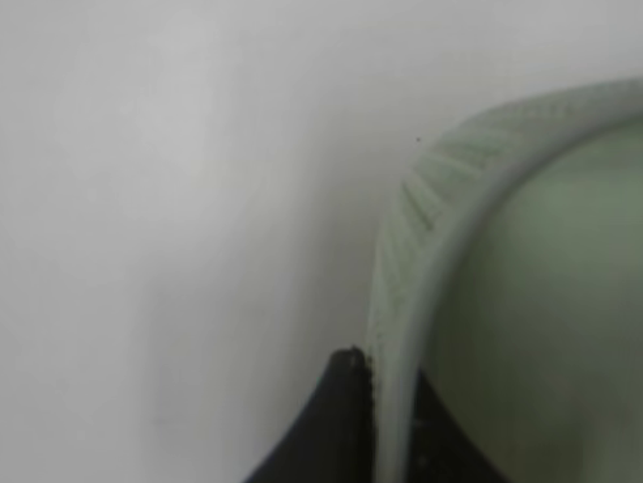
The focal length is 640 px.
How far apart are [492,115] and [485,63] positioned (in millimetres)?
16

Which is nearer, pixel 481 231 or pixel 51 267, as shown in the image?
pixel 481 231

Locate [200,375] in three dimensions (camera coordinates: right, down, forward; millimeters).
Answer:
(-39, 43, 212)

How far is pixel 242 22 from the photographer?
0.194 metres

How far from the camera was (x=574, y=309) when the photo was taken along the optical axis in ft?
0.566

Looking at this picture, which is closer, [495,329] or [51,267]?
[495,329]

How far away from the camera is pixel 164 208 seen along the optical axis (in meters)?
0.203

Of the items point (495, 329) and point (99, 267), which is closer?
point (495, 329)

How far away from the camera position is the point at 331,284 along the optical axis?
0.678ft

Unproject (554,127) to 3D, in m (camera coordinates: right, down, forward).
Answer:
(0.063, -0.031, 0.171)

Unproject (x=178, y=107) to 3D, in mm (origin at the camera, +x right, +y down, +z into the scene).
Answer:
(-43, -41, 198)

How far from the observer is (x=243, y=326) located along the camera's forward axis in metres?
0.210

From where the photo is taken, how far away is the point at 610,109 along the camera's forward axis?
0.562ft

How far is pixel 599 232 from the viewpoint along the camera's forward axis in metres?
0.169

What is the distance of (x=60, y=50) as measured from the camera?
196mm

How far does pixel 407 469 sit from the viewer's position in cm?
8.0

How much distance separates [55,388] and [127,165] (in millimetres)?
76

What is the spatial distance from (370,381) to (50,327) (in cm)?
14.0

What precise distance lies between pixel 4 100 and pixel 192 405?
11.0 cm

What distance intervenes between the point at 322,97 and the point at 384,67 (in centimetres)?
2.1

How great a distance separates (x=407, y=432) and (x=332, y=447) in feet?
0.036
